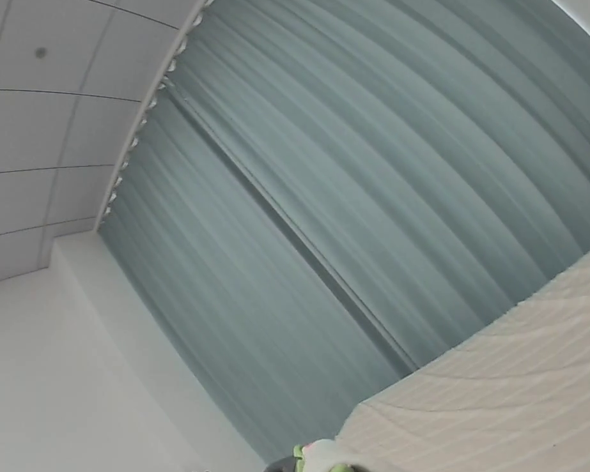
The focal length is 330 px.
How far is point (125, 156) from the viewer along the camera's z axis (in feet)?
8.608

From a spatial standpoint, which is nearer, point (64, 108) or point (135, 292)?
point (64, 108)

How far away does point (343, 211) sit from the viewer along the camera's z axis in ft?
5.660

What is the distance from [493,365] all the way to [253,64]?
1.945m

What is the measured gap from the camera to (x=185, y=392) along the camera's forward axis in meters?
2.379

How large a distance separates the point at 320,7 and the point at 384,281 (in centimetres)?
151.2

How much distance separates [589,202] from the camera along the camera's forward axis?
113.2 cm

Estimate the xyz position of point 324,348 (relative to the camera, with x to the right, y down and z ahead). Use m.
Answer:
(0.173, 0.657, 1.862)

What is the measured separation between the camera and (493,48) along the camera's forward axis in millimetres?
1285

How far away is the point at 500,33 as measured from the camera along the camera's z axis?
1.263 metres

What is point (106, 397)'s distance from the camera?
2.279m

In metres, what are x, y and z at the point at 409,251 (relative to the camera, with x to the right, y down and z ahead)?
(0.559, 0.066, 1.573)

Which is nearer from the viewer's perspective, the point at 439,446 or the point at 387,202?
the point at 439,446

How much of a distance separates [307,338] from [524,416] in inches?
57.08

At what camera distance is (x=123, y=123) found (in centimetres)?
238.4

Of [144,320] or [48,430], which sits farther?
[144,320]

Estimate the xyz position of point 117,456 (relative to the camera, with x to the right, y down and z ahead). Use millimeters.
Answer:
(-1377, 1630, 1980)

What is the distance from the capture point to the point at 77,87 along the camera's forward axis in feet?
6.126

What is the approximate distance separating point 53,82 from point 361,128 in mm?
1853

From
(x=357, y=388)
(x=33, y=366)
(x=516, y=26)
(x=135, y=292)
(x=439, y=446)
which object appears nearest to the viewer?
(x=439, y=446)

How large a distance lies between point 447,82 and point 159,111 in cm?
196.8

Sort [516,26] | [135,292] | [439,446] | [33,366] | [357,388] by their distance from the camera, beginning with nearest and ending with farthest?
[439,446]
[516,26]
[357,388]
[33,366]
[135,292]

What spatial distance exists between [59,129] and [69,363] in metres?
1.824
